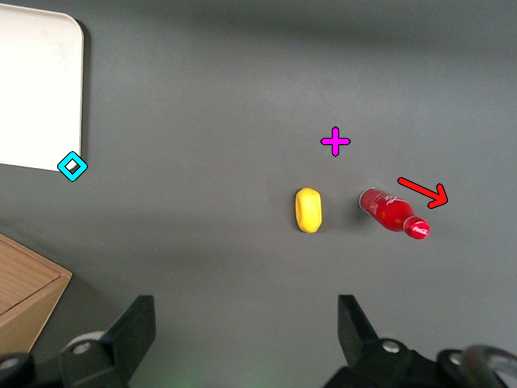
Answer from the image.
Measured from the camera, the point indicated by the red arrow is 587 mm away.
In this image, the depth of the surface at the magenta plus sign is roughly 563 mm.
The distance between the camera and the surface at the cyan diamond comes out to 563 mm.
